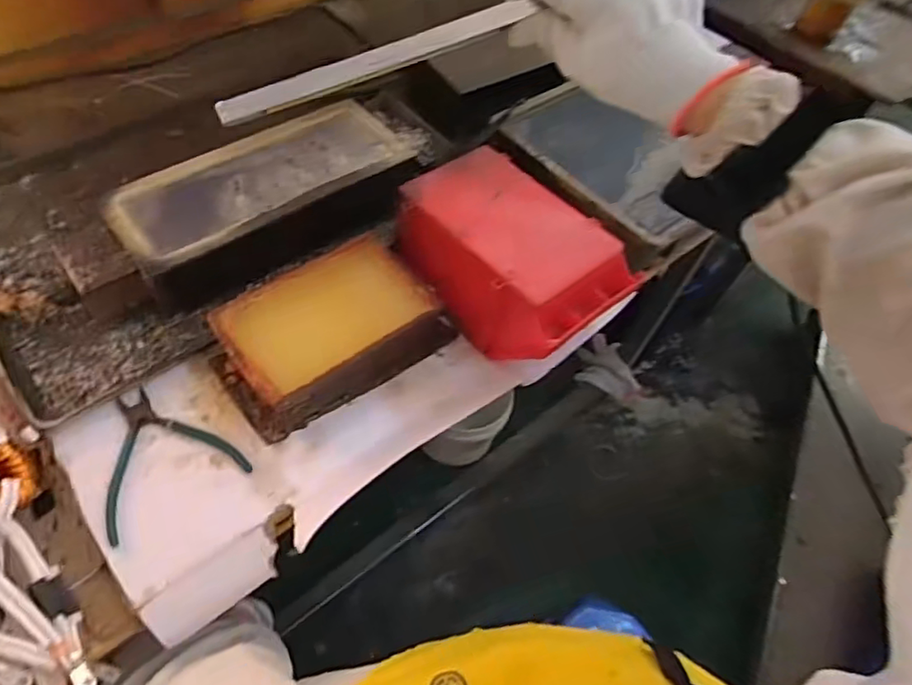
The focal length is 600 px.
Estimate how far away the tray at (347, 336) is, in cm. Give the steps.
Edge pixels: (225, 387), (420, 279)
Physical size ≈ 22.8 cm
Size in the image = √((420 − 225)² + (387 − 279)²) = 223 px
Depth = focal length × physical size / size in the image = 600 × 22.8 / 223 = 61.3 cm
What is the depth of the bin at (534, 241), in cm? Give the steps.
Edge pixels: (446, 162), (576, 334)
Physical size ≈ 23.4 cm
Size in the image = √((576 − 446)² + (334 − 162)²) = 216 px
Depth = focal length × physical size / size in the image = 600 × 23.4 / 216 = 65.0 cm
